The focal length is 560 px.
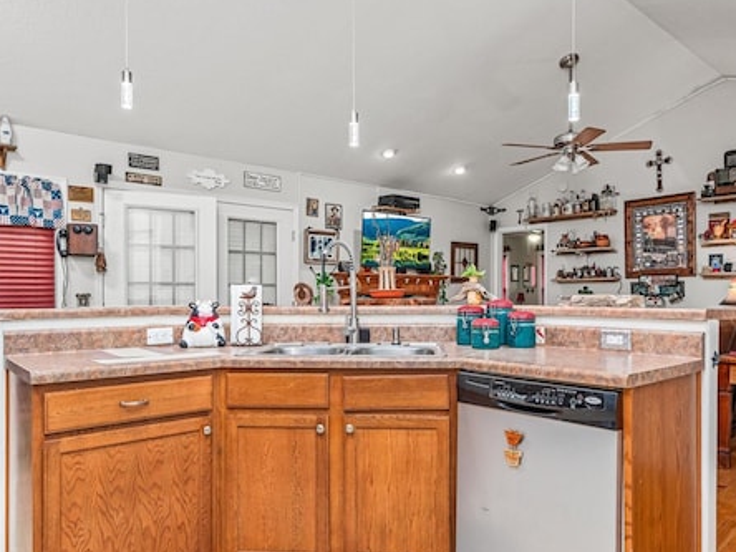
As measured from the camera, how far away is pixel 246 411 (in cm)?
211

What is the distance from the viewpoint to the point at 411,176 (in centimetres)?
660

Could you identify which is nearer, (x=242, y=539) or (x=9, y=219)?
(x=242, y=539)

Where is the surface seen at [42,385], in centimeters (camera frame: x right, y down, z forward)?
(-101, 34, 178)

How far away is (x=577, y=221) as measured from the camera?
23.4 ft

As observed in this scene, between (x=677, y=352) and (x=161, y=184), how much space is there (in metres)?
4.32

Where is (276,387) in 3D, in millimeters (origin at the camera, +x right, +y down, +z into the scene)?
(-337, 411, 2086)

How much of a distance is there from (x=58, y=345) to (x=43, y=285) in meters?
2.41

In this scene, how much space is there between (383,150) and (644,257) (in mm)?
3354

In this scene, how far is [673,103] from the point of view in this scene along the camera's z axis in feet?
20.2

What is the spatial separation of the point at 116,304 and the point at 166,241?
67 centimetres

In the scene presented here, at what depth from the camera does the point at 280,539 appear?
2110 mm

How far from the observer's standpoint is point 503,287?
819 centimetres

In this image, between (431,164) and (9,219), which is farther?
(431,164)

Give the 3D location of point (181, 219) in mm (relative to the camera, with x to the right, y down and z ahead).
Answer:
(-1639, -498, 5031)

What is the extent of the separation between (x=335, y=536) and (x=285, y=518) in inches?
7.8

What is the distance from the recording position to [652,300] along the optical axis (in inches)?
242

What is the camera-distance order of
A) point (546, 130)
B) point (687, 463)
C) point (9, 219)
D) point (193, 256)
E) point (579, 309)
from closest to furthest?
point (687, 463) < point (579, 309) < point (9, 219) < point (193, 256) < point (546, 130)

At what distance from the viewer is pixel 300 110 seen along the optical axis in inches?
192

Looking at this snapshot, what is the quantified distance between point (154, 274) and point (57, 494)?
3235 millimetres

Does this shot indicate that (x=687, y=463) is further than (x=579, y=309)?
No

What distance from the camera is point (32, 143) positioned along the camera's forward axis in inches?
171

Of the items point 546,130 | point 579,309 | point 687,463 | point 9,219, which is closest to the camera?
point 687,463
